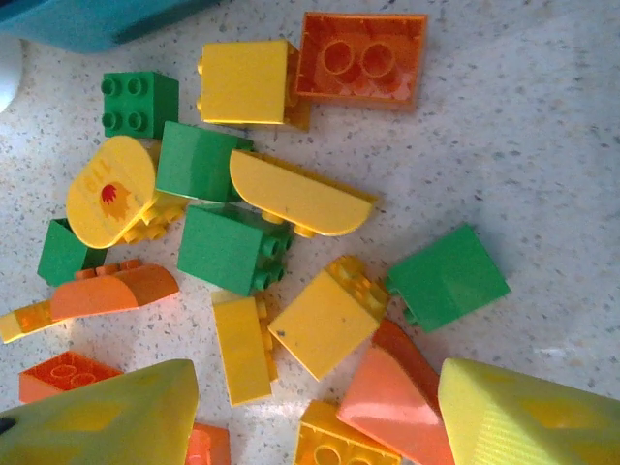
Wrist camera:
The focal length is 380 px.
If a robot sorting these two by position mixed up its rule and ordered them left-to-right instead of right-to-left, which comes first, the green block at (452, 278) or the small green plastic brick at (231, 249)?
(A) the small green plastic brick (B) the green block
(A)

Held up as a printed transparency and seen from its reverse side, which side of the square yellow brick at (248, 77) would the green block at (452, 278) be on, right or left?
(A) right (B) left
(B)

